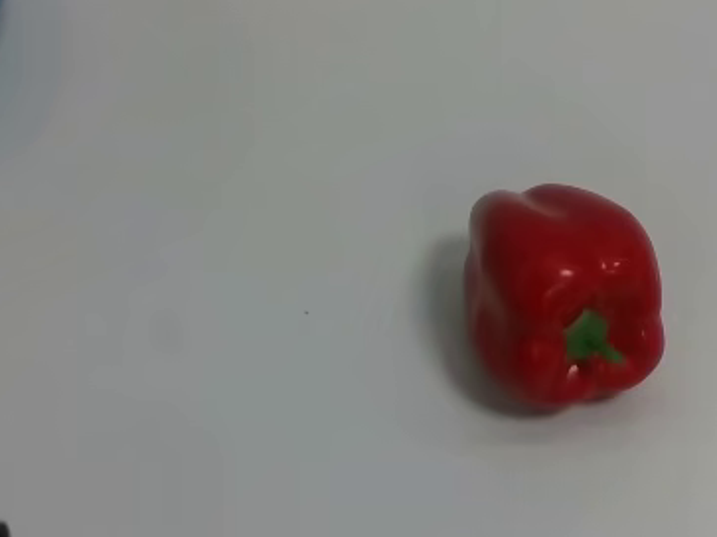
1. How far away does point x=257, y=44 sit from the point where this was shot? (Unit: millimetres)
596 millimeters.
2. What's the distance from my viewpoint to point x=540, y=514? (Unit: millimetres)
420 millimeters.
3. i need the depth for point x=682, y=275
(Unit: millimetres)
490 millimeters.
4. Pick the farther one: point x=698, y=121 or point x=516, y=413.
Point x=698, y=121.
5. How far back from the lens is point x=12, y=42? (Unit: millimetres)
600 millimeters.
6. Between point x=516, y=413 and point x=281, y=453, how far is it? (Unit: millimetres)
90 millimeters.
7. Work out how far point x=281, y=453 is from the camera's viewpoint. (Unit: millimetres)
441 millimeters.
